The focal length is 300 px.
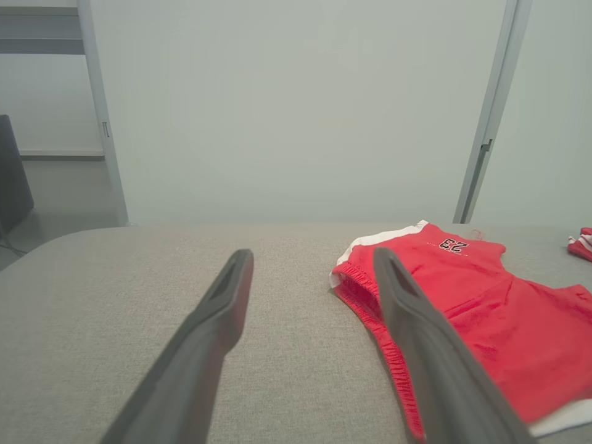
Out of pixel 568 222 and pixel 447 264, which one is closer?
pixel 447 264

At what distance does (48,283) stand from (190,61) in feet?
1.862

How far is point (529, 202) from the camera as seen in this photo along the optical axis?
3.010 feet

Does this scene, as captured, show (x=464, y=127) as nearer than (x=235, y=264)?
No

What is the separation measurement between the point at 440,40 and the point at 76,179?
7.774ft

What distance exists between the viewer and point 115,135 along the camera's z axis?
768 mm

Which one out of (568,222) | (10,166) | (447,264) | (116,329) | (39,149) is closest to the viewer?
(116,329)

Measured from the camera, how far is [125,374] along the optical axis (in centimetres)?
24.8

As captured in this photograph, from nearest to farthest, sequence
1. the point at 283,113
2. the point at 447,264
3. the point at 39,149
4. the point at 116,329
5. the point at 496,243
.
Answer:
the point at 116,329 < the point at 447,264 < the point at 496,243 < the point at 283,113 < the point at 39,149

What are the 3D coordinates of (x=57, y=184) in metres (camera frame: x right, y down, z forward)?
(-1.553, -0.242, 2.055)

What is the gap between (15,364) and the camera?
0.256 metres

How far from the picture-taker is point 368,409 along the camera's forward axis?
8.82 inches

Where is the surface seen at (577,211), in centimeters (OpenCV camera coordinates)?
(95.4, -3.7, 94.0)

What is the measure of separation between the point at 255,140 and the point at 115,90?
0.334 metres

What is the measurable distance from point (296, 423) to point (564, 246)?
0.561m

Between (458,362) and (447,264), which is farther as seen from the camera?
(447,264)

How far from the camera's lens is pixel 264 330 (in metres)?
0.292

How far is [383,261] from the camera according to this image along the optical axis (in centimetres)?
9.2

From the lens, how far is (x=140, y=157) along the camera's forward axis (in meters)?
0.791

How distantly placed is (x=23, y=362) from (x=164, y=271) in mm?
157

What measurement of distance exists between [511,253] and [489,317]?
209 mm

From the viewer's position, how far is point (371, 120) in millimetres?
796

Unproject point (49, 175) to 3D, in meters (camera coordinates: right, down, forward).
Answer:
(-1.733, -0.327, 2.224)
